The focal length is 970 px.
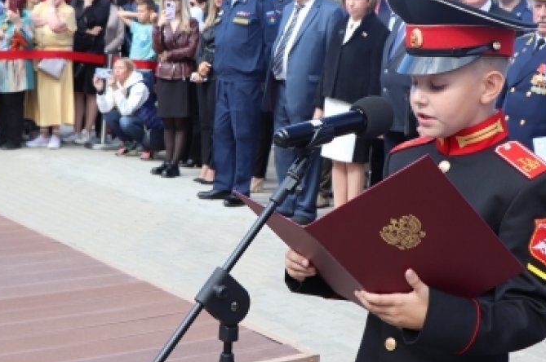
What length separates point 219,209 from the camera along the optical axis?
8.96 metres

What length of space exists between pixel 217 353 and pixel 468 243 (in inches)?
83.6

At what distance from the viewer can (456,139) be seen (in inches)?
91.2

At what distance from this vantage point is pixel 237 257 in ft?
7.43

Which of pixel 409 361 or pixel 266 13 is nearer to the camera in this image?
pixel 409 361

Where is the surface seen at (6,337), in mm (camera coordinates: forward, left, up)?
(3906, 1082, -637)

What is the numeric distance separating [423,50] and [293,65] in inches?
249

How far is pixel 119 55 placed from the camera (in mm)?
11854

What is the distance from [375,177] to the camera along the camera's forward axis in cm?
901

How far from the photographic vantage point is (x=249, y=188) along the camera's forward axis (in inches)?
374

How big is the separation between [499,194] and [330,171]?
7.56 metres

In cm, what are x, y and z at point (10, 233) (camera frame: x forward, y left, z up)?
(573, 156, -31)

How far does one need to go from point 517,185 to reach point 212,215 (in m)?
6.59

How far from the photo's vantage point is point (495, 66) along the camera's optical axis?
2249mm

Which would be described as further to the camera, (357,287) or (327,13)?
(327,13)

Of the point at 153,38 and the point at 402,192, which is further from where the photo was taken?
the point at 153,38

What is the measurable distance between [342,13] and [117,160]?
3.95 metres

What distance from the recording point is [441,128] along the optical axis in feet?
7.36

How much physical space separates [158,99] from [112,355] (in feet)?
22.6

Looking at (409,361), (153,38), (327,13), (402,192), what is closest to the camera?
(402,192)

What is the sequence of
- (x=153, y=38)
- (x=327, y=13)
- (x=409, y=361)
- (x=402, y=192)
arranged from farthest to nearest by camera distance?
1. (x=153, y=38)
2. (x=327, y=13)
3. (x=409, y=361)
4. (x=402, y=192)

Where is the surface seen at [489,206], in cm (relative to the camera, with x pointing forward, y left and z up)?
(221, -49, -6)

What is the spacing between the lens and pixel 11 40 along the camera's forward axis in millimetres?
11337
